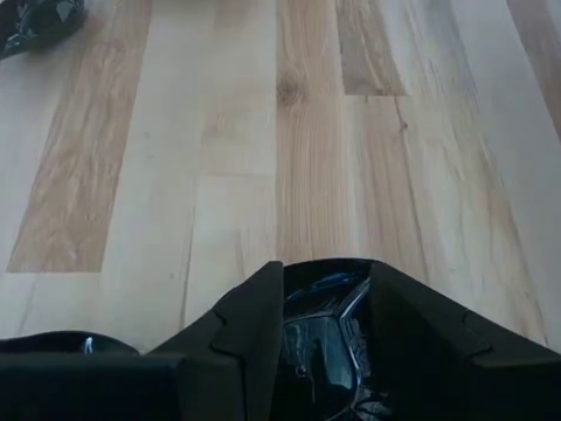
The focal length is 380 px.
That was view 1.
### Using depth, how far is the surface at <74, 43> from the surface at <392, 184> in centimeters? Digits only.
22.8

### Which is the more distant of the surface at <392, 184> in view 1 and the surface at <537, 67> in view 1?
surface at <537, 67> in view 1

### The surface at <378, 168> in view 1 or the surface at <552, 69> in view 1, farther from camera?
surface at <552, 69> in view 1

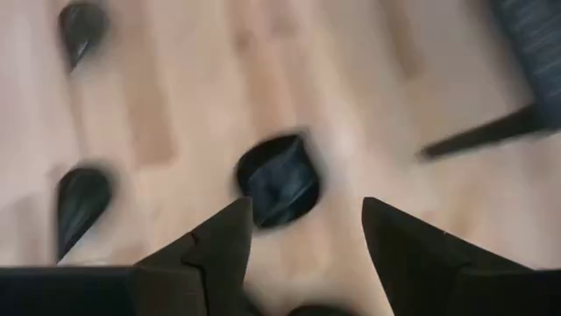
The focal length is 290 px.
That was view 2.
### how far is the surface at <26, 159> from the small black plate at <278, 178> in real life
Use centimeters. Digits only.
26.5

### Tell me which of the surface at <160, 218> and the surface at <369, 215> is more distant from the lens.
surface at <160, 218>

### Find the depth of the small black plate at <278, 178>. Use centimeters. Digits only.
28.5

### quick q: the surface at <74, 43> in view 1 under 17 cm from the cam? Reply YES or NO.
NO

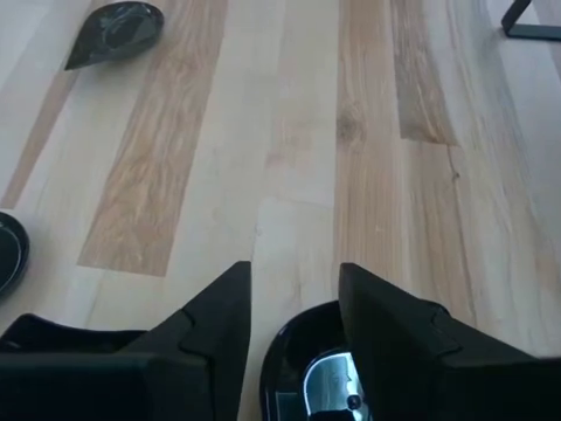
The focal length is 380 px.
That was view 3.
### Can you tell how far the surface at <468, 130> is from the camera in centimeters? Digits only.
27.1

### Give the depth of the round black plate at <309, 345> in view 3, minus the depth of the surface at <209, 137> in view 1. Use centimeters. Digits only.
-5.8

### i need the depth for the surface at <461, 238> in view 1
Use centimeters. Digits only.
20.2

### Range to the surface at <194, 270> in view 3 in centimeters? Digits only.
19.9

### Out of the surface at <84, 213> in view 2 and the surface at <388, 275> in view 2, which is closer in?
surface at <388, 275> in view 2

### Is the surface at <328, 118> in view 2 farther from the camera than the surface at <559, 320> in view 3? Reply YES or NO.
YES

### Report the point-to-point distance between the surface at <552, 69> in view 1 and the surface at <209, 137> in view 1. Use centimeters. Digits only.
23.8

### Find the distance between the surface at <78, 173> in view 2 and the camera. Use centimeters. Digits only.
29.0

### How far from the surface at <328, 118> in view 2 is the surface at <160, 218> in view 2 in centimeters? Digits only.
20.9

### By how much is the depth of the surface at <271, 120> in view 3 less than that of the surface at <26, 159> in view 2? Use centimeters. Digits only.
4.4

